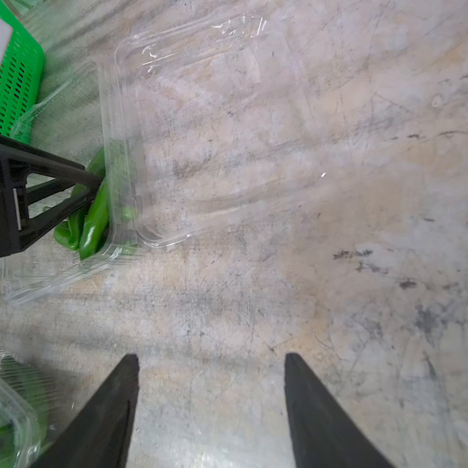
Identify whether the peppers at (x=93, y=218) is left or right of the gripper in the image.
Left

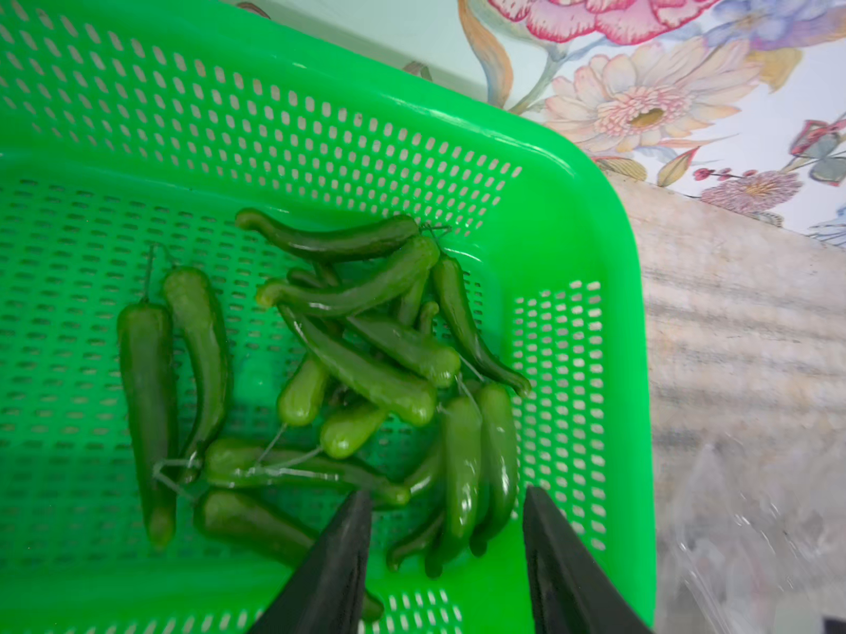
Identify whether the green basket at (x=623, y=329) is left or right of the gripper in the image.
Right

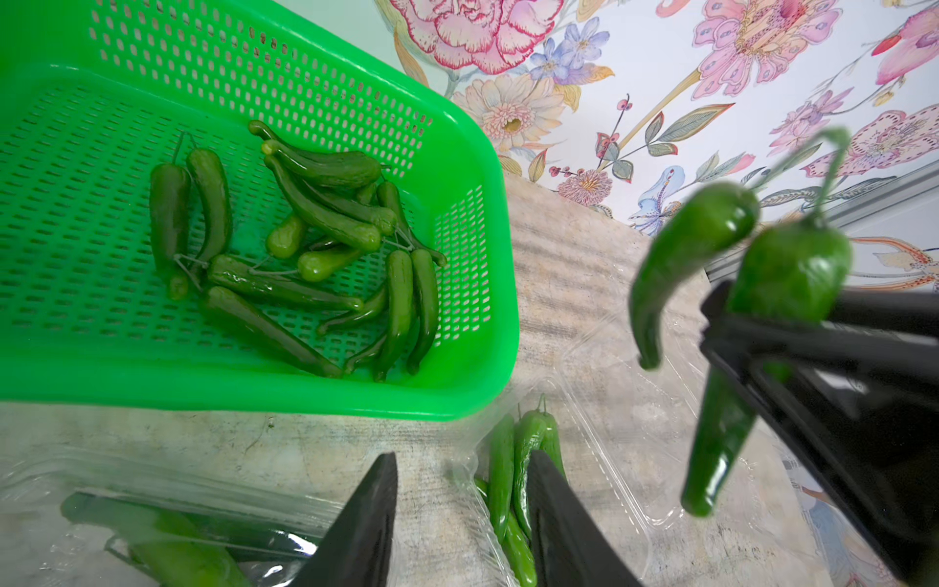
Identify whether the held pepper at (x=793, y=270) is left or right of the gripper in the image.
Right

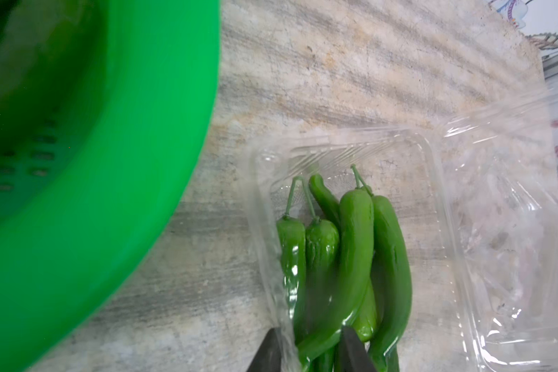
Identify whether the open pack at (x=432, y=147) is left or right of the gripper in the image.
Right

